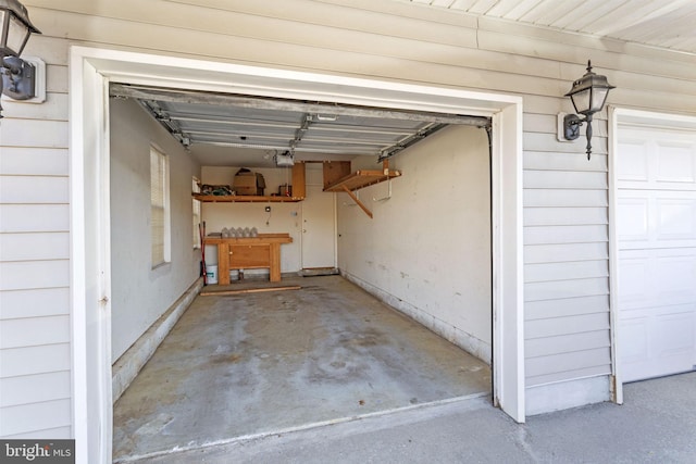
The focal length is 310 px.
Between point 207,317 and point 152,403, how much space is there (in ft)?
7.67

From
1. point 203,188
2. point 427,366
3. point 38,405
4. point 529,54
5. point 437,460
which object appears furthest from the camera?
point 203,188

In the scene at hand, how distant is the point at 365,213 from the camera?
20.3ft

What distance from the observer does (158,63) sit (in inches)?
61.3

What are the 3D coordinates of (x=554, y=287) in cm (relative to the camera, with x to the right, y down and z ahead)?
(146, 39, 223)

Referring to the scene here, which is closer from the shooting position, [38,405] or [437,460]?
[38,405]

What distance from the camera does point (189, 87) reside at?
1727mm

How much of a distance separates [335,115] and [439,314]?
2.64 metres

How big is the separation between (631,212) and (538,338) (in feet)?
4.96

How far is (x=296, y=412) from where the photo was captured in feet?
7.36

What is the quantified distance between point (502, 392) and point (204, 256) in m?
6.76

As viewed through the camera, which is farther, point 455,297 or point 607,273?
point 455,297

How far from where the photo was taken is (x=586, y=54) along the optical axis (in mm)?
2307

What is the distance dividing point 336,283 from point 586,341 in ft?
17.5

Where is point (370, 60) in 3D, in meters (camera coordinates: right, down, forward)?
(0.13, -1.02, 1.86)

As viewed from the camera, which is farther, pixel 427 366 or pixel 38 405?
pixel 427 366

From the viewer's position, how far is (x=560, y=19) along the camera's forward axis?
2.12 m

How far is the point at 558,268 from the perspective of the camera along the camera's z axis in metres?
2.24

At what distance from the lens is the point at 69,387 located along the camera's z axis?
146 centimetres

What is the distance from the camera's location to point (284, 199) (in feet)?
24.7

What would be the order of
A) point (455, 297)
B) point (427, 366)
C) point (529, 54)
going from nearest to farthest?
point (529, 54), point (427, 366), point (455, 297)

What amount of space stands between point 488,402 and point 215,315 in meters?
3.86

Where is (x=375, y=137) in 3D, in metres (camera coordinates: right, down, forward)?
(0.34, -1.15, 3.82)
